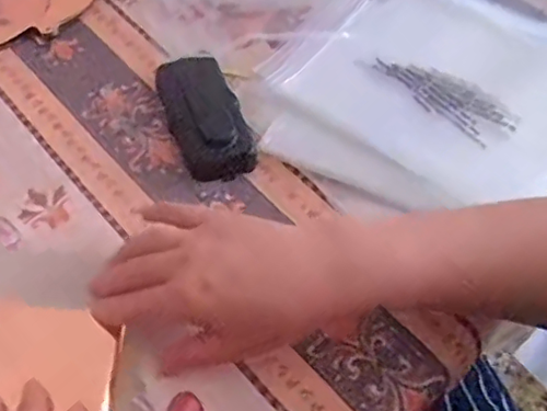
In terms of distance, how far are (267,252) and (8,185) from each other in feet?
0.68

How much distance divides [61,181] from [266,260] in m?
0.18

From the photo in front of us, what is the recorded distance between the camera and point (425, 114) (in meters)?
0.47

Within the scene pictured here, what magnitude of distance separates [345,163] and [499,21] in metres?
0.21

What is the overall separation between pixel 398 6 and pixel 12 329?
16.00 inches

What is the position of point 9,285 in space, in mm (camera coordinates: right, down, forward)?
(-165, 50, 382)

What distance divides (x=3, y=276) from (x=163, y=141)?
14.5 centimetres

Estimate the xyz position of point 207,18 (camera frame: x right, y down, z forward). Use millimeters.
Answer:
(-56, -155, 515)

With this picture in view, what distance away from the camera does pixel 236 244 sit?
0.34 metres

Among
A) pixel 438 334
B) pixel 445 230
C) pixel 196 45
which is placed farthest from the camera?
pixel 196 45

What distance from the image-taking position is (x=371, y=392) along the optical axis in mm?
375

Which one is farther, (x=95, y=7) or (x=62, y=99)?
(x=95, y=7)

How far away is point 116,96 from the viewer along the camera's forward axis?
1.548 feet

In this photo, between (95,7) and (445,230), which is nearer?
(445,230)

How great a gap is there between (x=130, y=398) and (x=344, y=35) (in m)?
0.32

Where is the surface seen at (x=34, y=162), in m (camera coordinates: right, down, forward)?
(-0.171, -0.030, 0.437)

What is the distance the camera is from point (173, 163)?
1.472 feet

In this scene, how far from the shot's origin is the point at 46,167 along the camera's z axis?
1.428ft

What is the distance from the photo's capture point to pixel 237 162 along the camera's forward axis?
0.45m

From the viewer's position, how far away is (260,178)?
0.45m

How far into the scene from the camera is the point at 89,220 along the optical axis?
415 mm

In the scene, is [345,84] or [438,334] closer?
[438,334]

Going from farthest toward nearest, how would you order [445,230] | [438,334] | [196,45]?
[196,45], [438,334], [445,230]
